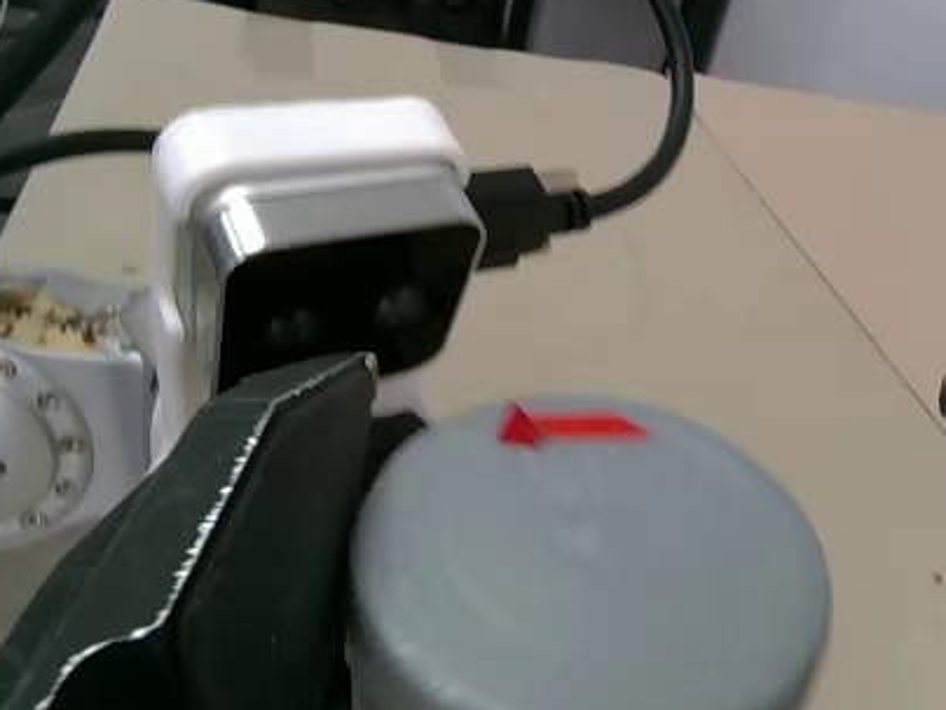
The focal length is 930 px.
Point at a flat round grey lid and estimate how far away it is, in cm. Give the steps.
Location: (588, 551)
Opposite edges: (351, 544), (820, 655)
Size in pixels = √((820 − 351)² + (655 − 544)²) = 482 px
True size ≈ 4.3 cm
Depth = focal length × true size / size in pixels = 930 × 4.3 / 482 = 8.3 cm
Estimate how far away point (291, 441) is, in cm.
7.5
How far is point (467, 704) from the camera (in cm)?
7.0
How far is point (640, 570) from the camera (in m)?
0.083
